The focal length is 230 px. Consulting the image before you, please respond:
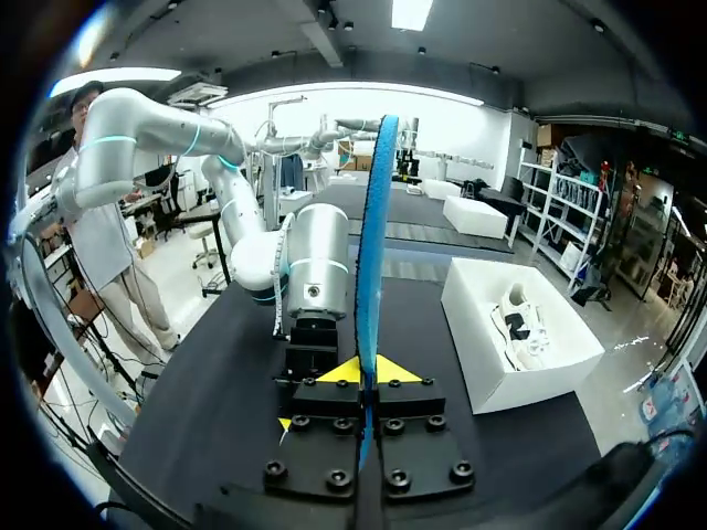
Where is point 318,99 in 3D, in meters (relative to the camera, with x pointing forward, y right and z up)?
(3.534, -1.003, 3.345)

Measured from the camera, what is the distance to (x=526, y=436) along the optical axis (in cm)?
28.3

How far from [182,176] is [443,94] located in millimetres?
5634

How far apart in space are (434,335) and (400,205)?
127.8 cm

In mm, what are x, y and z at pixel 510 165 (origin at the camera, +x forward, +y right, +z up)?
(3680, 2823, 2140)

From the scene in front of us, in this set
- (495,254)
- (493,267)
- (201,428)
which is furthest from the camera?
(495,254)

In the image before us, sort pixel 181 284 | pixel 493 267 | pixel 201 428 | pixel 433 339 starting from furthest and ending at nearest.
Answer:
1. pixel 181 284
2. pixel 493 267
3. pixel 433 339
4. pixel 201 428

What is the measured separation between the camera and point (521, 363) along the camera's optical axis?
1.373 ft

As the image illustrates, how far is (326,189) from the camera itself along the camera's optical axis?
6.814 feet

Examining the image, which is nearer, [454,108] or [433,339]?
[433,339]

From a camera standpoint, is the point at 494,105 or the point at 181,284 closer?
the point at 181,284

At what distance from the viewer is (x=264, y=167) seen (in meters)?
1.676

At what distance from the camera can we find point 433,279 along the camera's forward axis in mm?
773

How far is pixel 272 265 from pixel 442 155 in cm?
370.3

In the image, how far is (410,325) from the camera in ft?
1.881

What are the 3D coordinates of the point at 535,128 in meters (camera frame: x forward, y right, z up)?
(3.221, 3.441, 2.985)

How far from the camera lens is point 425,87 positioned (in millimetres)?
3225

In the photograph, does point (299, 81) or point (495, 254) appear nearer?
point (495, 254)

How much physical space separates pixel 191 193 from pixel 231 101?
227.2 cm

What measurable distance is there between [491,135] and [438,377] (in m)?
4.841

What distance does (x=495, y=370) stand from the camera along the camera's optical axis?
31.0 cm

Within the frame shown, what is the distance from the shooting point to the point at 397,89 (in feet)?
11.099

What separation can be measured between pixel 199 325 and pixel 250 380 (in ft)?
0.820
